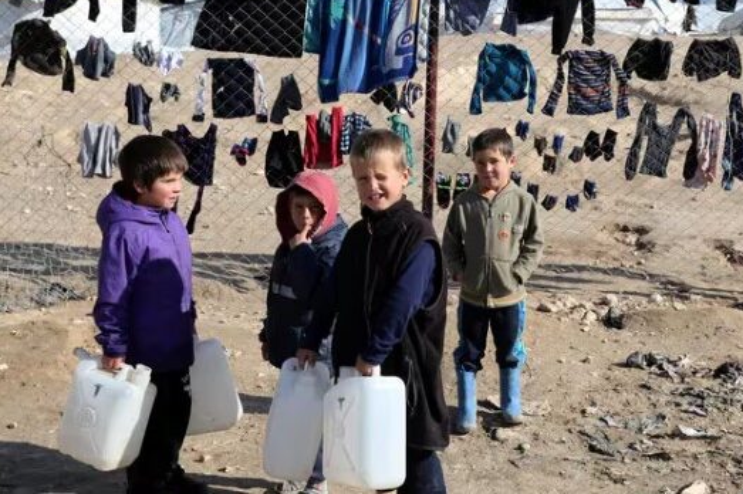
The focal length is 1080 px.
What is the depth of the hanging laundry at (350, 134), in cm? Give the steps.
Edge pixels: (369, 119), (340, 151)
True size ~ 29.5 cm
Apparent size = sqrt((369 - 340)**2 + (151 - 119)**2) = 43 px
Depth = focal length * true size / apparent size = 1080 * 29.5 / 43 = 740.9 cm
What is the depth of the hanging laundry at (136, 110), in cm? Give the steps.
Edge pixels: (138, 83), (138, 125)
True size ~ 30.6 cm
Apparent size = 125 - 83 = 42 px
Depth = focal length * true size / apparent size = 1080 * 30.6 / 42 = 786.9 cm
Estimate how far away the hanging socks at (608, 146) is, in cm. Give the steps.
Edge pixels: (611, 128), (606, 161)
True size ~ 27.0 cm
Apparent size = sqrt((611 - 606)**2 + (161 - 128)**2) = 33 px
Depth = focal length * true size / apparent size = 1080 * 27.0 / 33 = 883.6 cm
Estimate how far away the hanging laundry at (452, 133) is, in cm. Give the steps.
Edge pixels: (452, 118), (445, 153)
True size ~ 30.2 cm
Apparent size = sqrt((452 - 445)**2 + (153 - 118)**2) = 36 px
Depth = focal length * true size / apparent size = 1080 * 30.2 / 36 = 906.0 cm
